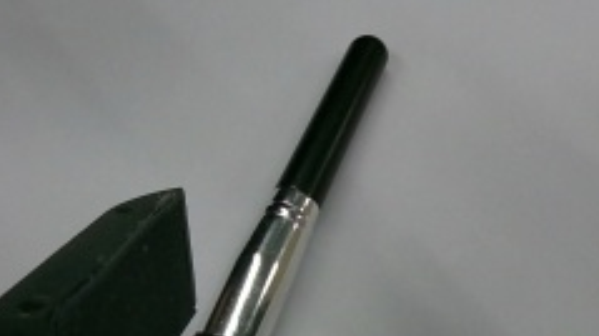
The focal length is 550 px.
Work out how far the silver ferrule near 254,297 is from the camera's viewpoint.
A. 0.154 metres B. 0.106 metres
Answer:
A
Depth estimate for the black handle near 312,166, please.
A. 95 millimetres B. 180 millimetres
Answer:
B
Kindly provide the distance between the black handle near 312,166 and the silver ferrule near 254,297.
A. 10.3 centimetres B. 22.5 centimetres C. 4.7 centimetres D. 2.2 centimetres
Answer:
C
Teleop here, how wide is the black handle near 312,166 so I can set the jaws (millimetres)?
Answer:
14 millimetres
